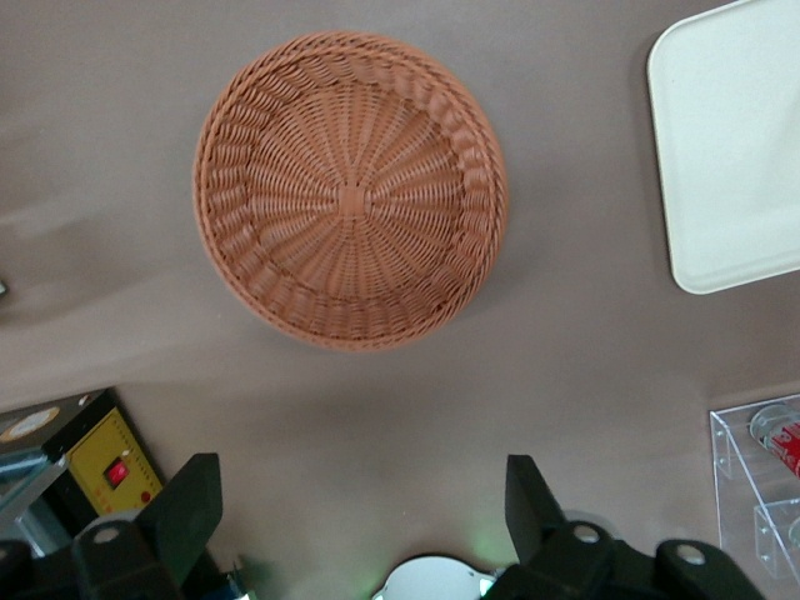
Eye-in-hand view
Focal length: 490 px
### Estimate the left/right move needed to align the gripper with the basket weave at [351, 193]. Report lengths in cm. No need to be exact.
Best guess: 4 centimeters left.

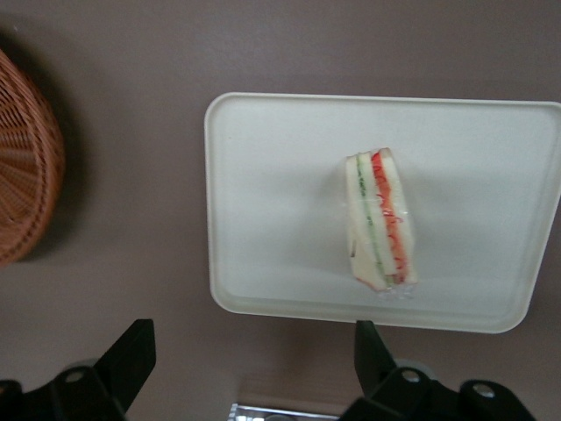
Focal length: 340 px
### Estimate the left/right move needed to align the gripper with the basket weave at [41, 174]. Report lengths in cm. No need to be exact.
Best guess: 24 centimeters left.

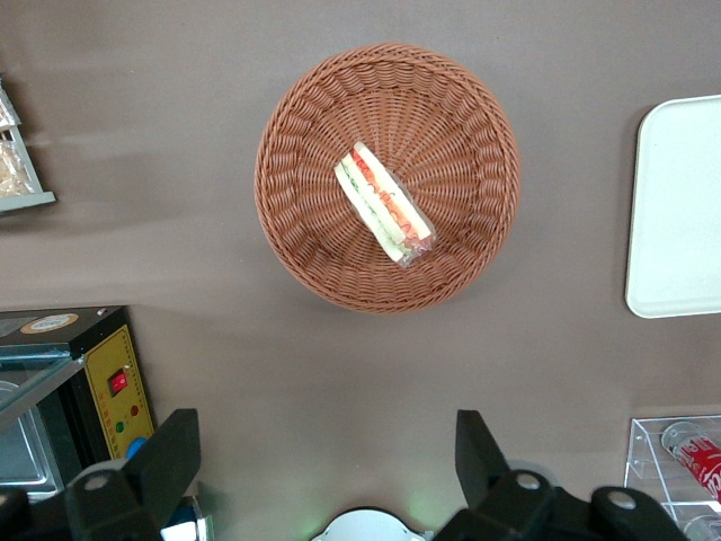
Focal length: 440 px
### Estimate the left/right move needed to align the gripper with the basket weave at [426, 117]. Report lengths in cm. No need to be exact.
Best guess: 9 centimeters right.

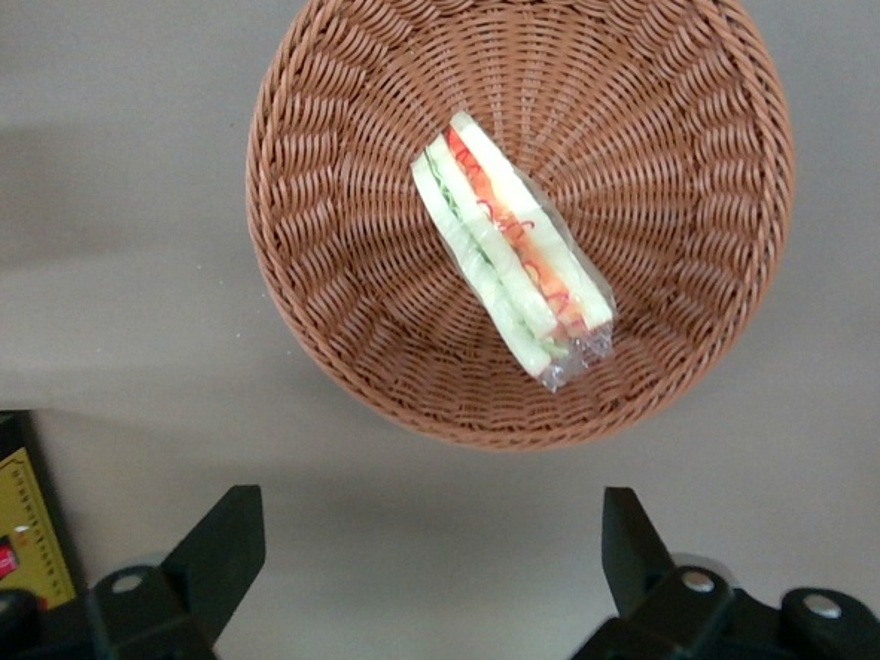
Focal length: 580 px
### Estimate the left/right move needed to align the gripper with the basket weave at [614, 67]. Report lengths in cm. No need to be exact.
Best guess: 9 centimeters right.

